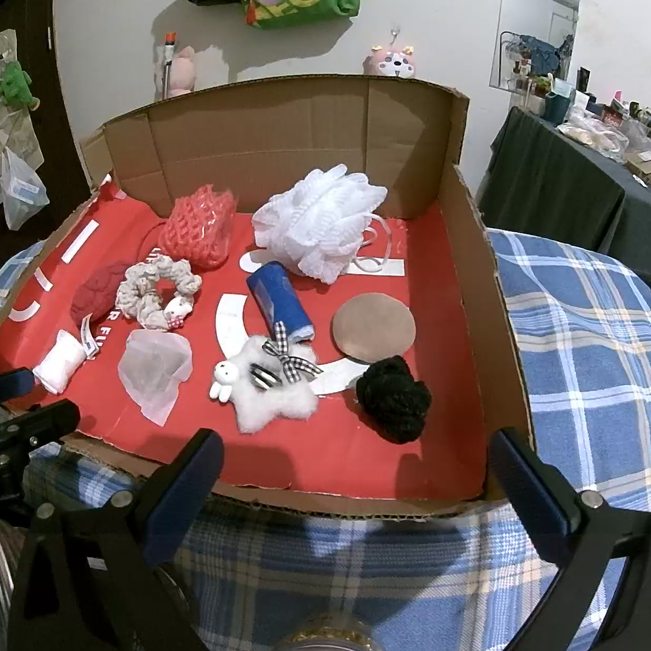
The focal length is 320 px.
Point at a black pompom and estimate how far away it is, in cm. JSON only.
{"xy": [396, 397], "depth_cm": 15.4}
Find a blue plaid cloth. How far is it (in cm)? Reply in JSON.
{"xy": [607, 373], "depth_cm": 19.0}
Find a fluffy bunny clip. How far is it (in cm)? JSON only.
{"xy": [270, 389], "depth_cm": 17.1}
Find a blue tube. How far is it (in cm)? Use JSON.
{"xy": [278, 302], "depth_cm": 20.6}
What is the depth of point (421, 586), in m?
0.121
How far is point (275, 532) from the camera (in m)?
0.133
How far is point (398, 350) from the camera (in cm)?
19.6
